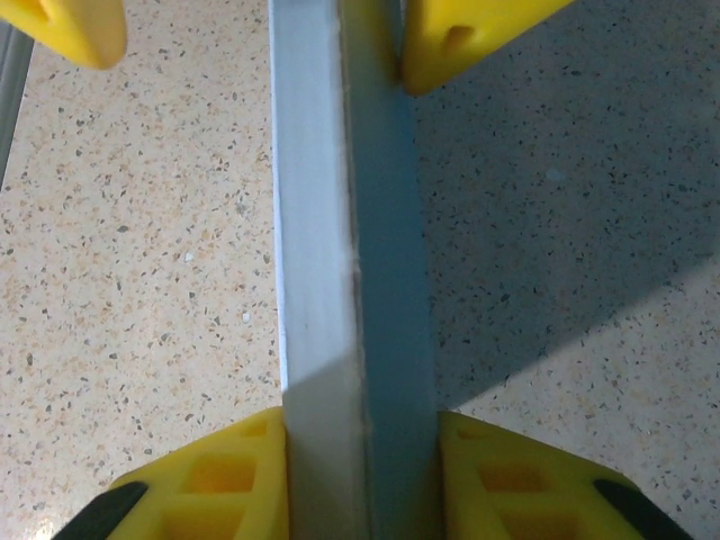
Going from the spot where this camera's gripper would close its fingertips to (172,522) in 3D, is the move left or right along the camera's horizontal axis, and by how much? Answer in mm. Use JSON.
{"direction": "left", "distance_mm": 27}

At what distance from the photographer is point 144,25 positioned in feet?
0.78

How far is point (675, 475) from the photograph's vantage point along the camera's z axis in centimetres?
20.7

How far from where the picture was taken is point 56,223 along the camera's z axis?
21.5cm

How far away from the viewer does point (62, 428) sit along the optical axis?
198 millimetres

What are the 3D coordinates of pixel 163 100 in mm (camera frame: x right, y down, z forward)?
(-104, -92, 231)

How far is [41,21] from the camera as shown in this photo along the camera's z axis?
0.07m

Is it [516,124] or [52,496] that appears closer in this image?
[52,496]

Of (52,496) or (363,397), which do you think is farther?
(52,496)

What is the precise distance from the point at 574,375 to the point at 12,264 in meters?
0.28

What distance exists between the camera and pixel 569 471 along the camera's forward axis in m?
0.07

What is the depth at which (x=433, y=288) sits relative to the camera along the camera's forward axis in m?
0.22

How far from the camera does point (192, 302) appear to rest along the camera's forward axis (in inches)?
8.33

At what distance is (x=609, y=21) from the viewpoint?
253mm

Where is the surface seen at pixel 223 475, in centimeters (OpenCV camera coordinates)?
(-2.2, 3.3, 7.1)

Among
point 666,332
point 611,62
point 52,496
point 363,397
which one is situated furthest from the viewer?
point 611,62

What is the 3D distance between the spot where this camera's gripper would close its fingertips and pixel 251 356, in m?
0.13

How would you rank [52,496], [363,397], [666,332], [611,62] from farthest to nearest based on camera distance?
[611,62], [666,332], [52,496], [363,397]

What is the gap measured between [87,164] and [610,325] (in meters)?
0.28

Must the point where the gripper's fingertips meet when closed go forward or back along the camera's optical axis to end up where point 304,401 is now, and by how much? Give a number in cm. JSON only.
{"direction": "back", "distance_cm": 2.1}

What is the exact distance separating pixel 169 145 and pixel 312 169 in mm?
182

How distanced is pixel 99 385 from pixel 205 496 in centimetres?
17.4

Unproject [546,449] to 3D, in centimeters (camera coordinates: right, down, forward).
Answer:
(3.1, 2.9, 7.3)

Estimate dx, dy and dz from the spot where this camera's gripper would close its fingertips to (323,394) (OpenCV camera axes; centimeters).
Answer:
(-0.7, -1.6, -2.3)

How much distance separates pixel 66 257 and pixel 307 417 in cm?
19.8

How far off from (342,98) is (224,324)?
0.519 ft

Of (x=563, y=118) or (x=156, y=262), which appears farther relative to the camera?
(x=563, y=118)
